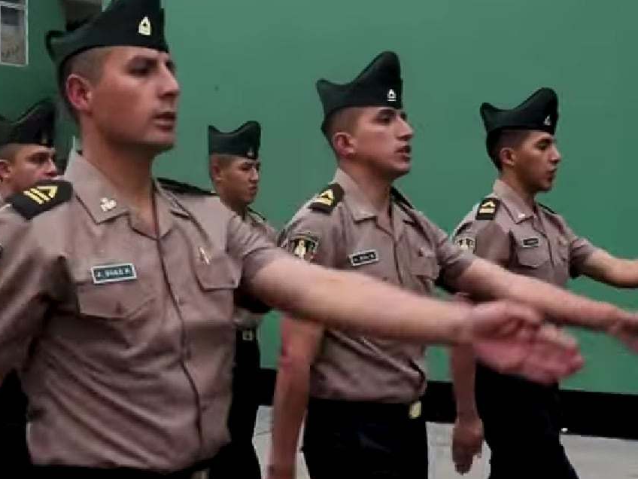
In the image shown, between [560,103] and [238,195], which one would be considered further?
[560,103]

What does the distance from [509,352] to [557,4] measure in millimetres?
7662

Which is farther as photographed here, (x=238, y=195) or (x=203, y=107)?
(x=203, y=107)

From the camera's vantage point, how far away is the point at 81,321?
94.6 inches

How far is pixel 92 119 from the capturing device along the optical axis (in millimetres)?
2632

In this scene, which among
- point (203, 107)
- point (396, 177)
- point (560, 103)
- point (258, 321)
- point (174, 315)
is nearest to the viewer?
point (174, 315)

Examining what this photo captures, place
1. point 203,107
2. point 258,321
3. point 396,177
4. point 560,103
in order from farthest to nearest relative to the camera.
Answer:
point 203,107 → point 560,103 → point 258,321 → point 396,177

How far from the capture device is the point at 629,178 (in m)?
8.88

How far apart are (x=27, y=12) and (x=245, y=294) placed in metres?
21.5

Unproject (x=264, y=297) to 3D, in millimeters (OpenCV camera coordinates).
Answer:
(-118, 125, 2586)

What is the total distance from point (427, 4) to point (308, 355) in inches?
265

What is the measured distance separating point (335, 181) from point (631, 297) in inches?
193

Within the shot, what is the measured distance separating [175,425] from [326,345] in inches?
56.9

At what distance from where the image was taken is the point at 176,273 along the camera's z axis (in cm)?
250

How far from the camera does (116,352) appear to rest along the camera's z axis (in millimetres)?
2390

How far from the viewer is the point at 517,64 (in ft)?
30.6

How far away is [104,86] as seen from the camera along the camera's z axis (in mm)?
2611

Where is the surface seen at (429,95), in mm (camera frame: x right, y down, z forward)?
(872, -1153, 9733)

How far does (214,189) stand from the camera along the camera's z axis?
805 cm

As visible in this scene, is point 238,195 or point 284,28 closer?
point 238,195

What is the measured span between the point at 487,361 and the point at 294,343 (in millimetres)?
1613

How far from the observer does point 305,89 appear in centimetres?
1031

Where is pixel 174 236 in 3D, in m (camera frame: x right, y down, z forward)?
(-0.31, -0.01, 2.57)
